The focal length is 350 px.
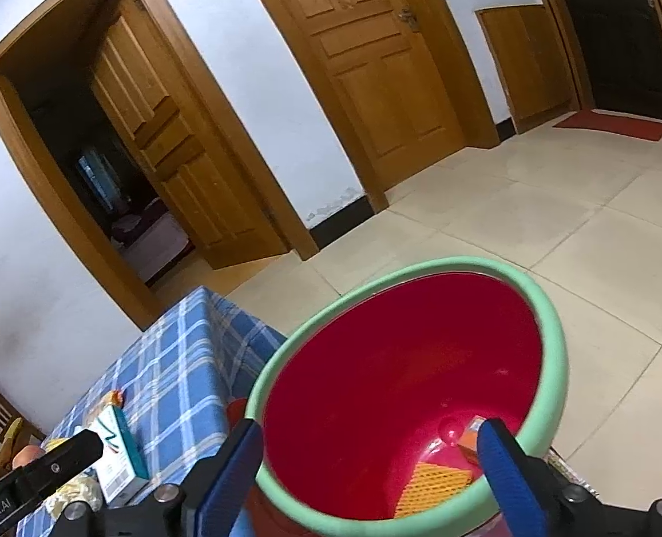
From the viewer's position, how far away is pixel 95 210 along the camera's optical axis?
3292mm

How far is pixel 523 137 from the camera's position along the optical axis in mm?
1896

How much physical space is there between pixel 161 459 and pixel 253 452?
0.224 metres

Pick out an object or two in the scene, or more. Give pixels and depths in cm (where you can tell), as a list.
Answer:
- orange net [433,486]
- bin [554,346]: 16.6 cm

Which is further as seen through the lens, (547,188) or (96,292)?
(96,292)

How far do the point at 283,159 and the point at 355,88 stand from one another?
62.2cm

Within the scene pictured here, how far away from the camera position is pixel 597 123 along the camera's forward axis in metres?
1.679

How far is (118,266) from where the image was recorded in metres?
1.538

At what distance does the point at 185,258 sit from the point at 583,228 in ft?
10.613

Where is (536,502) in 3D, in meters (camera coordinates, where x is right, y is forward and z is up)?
(0.047, 0.057, -0.053)

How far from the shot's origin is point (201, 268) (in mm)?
2708

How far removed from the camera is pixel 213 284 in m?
2.257

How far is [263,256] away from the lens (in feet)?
6.949

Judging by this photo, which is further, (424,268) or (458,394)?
(458,394)

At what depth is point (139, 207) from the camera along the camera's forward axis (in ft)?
11.707

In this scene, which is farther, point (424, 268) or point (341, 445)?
point (341, 445)

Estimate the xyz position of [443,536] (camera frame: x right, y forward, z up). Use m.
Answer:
(0.056, 0.135, -0.136)

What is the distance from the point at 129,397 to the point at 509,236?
1.238 meters
